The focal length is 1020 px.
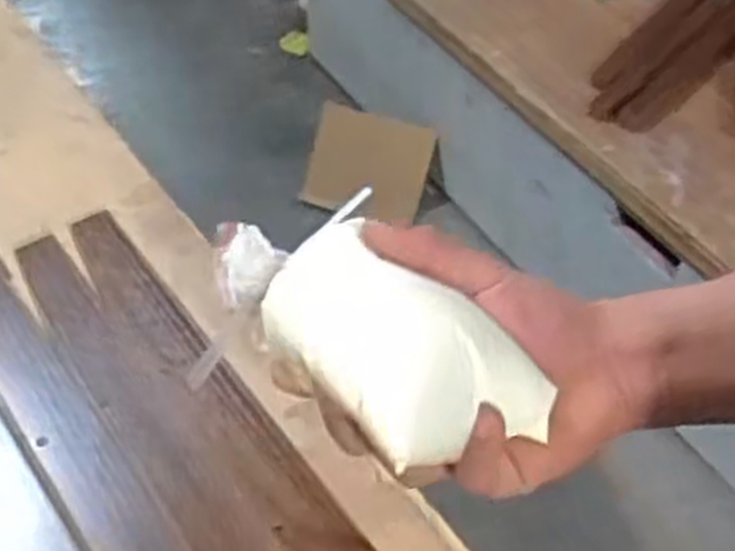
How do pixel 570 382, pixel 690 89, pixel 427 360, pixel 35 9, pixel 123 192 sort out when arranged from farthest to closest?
pixel 35 9 → pixel 690 89 → pixel 123 192 → pixel 570 382 → pixel 427 360

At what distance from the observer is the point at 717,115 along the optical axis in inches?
60.67

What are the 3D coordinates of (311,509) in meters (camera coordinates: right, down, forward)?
(-0.029, 0.122, 0.529)

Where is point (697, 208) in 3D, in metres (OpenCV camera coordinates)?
(0.457, -0.093, 1.420)

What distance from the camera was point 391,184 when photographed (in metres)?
1.849

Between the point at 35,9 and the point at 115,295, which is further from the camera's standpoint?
the point at 35,9

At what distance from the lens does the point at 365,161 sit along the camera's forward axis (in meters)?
1.845

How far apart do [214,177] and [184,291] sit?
1.469 m

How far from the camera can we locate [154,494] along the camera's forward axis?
0.535 meters

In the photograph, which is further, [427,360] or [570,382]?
[570,382]

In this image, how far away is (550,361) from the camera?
43.5 centimetres

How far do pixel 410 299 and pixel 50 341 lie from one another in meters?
0.289

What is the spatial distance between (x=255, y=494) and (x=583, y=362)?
7.70 inches

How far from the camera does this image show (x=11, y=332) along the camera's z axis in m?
0.624

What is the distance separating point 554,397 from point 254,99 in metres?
1.895

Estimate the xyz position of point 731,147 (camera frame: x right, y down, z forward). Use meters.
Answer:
(0.532, -0.187, 1.503)

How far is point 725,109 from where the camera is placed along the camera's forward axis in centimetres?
155.2

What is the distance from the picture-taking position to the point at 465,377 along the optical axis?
0.391 m

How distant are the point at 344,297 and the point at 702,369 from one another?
158mm

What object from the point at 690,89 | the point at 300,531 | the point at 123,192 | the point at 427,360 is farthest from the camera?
the point at 690,89

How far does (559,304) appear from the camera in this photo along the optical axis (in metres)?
0.437

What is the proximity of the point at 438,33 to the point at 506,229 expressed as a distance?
1.262ft

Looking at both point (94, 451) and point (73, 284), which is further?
point (73, 284)
